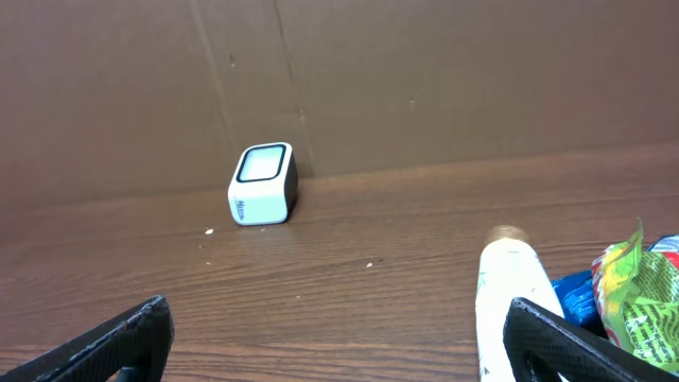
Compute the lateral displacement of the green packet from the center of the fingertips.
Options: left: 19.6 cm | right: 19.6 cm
right: 19.6 cm

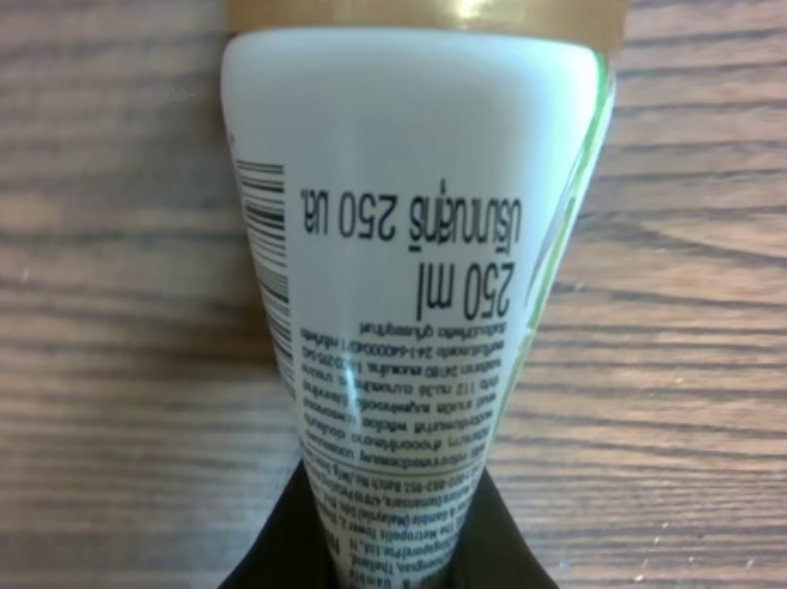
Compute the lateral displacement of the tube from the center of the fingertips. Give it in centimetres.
Right: 0.5 cm.

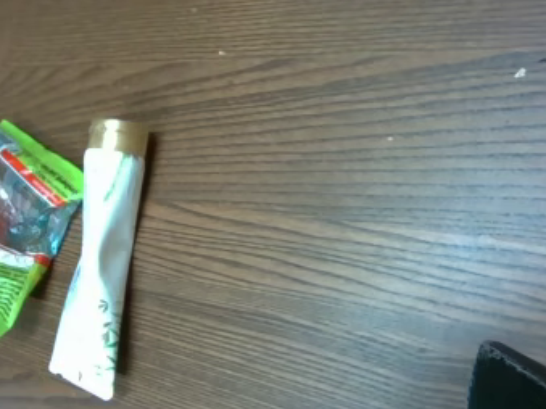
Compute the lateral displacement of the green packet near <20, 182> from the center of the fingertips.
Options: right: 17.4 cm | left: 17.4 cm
left: 17.4 cm

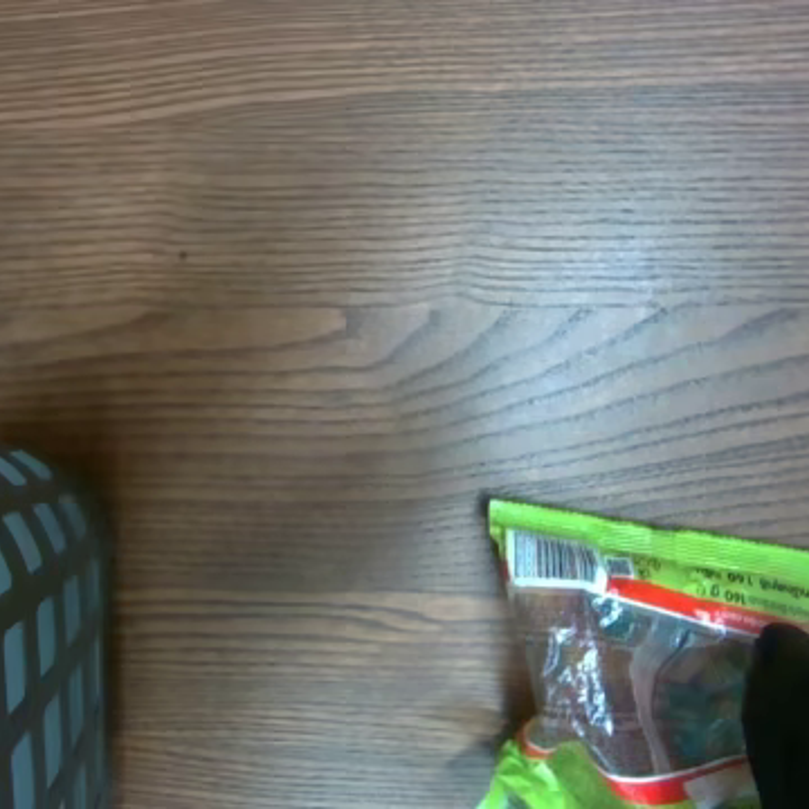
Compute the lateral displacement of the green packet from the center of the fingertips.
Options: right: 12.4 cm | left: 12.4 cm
right: 12.4 cm

